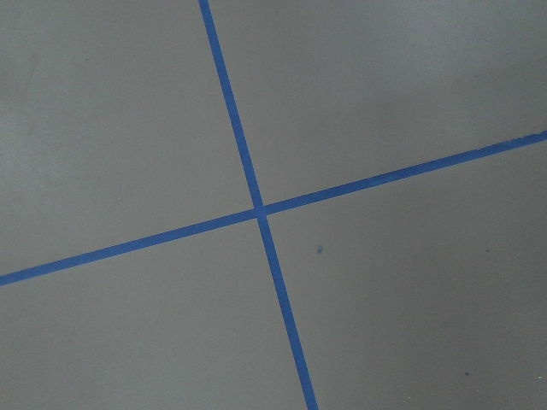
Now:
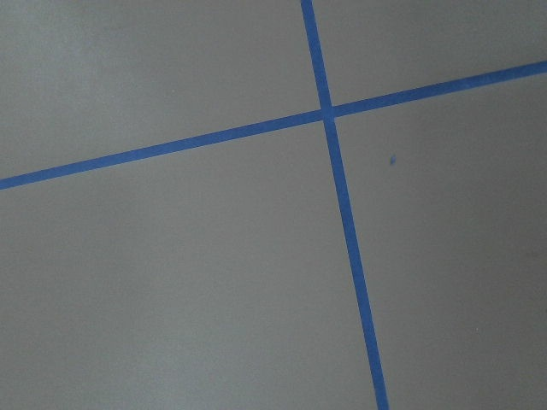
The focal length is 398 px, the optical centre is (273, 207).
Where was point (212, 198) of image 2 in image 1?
[158, 296]
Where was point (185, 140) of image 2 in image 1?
[131, 243]
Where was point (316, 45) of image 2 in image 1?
[246, 154]
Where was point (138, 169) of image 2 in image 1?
[85, 273]
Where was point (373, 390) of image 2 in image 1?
out of view
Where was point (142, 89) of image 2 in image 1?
[88, 198]
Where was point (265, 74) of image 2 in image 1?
[203, 180]
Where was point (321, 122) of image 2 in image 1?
[255, 220]
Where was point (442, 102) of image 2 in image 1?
[356, 197]
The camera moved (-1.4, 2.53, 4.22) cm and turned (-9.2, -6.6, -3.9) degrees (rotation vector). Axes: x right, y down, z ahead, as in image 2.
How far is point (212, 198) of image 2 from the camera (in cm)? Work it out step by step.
Match in image 1: (158, 296)
Lens distortion: small
Corrected for the turn = (158, 296) rotated by (9.2, 6.6, 3.9) degrees = (205, 223)
Shift in y = 223 − 198 = 25 px
Pixels from centre = 223 − 207 = 16 px
Depth = (focal length × move down − pixels from centre × move ahead) ÷ shift = (398 × 2.53 − 16 × 4.22) ÷ 25 = (1006.94 − 67.52) ÷ 25 = 939.42 ÷ 25 = 37.6 cm
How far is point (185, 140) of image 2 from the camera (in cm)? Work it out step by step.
Match in image 1: (131, 243)
Lens distortion: small
Corrected for the turn = (131, 243) rotated by (9.2, 6.6, 3.9) degrees = (181, 171)
Shift in y = 171 − 140 = 31 px
Pixels from centre = 171 − 207 = -36 px
Depth = (focal length × move down − pixels from centre × move ahead) ÷ shift = (398 × 2.53 − (-36) × 4.22) ÷ 31 = (1006.94 − (-151.92)) ÷ 31 = 1158.86 ÷ 31 = 37.4 cm
